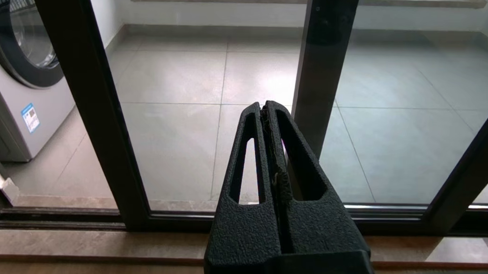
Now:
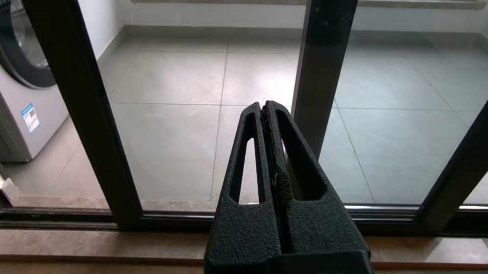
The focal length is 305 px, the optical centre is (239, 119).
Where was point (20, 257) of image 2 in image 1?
[21, 257]
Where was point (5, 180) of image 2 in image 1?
[5, 180]
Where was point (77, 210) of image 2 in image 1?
[78, 210]
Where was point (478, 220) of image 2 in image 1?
[479, 219]
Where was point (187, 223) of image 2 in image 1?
[188, 223]
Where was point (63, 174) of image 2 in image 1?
[63, 174]
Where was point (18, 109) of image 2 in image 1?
[18, 109]
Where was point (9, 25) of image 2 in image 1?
[8, 24]
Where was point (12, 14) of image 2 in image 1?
[12, 13]
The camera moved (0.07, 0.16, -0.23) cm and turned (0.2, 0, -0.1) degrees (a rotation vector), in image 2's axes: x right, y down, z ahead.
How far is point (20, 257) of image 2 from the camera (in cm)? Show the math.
Match in image 1: (21, 257)
Lens distortion: small
With the camera's turn undone = (21, 257) rotated by (-0.2, 0, 0.1) degrees = (20, 258)
Shift in y = 258 - 257 = 1 px, too small to triangulate
Depth by eye: about 88.0 cm
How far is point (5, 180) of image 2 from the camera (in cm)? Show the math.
Match in image 1: (5, 180)
Lens distortion: small
With the camera's turn undone = (5, 180) rotated by (-0.2, 0, 0.1) degrees = (5, 181)
Shift in y = 181 - 180 = 1 px, too small to triangulate
Depth by eye: about 99.3 cm
